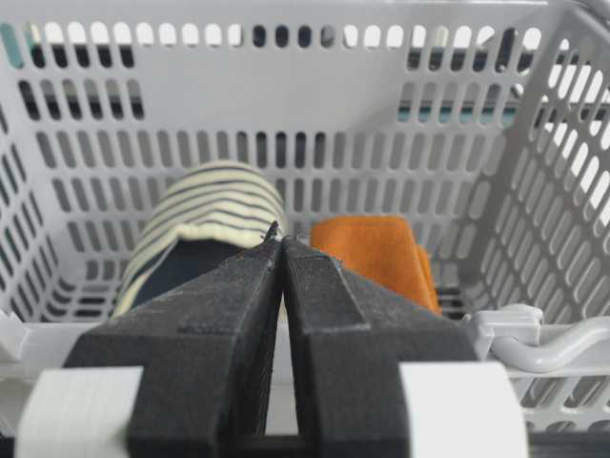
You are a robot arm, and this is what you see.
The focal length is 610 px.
**Please compare pixel (190, 79) and pixel (90, 296) and say which is nearer to the camera.**
pixel (190, 79)

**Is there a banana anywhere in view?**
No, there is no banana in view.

**What distance separates the point located at (211, 215) from the camera, in cm?**
41.6

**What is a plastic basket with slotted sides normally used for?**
It is normally used for holding and carrying things such as laundry.

**Give an estimate of the distance between the cloth located at (374, 250) and the point located at (211, 215). Give it in cm.**
11.4

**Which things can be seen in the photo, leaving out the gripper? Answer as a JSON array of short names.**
["grey plastic basket", "cream and dark striped fabric item", "orange cloth"]

